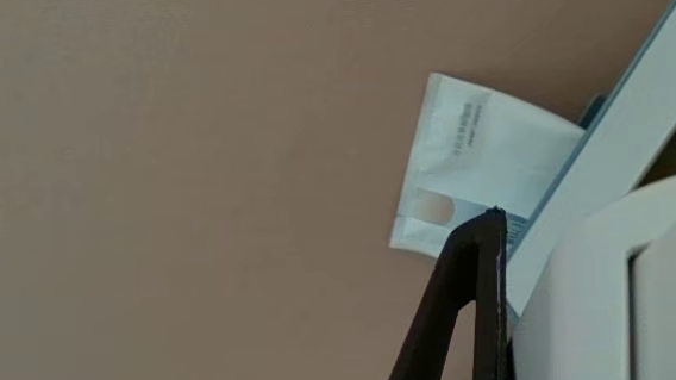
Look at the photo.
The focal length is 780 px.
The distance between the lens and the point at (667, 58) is 33.2 centimetres.
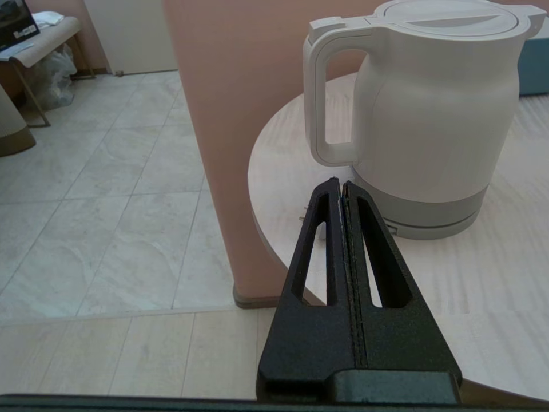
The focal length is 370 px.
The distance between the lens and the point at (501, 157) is 44.3 centimetres.
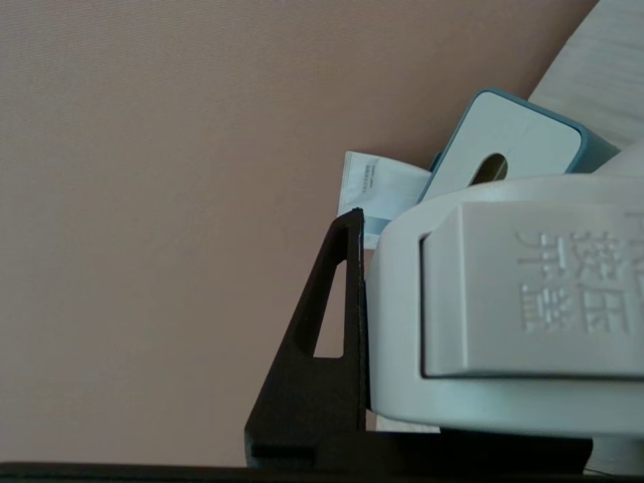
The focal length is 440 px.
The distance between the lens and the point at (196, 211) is 39.1 centimetres.
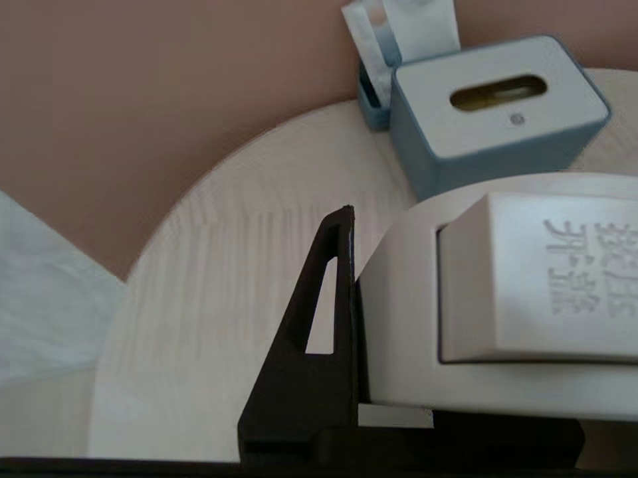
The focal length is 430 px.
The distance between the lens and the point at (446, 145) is 35.7 centimetres.
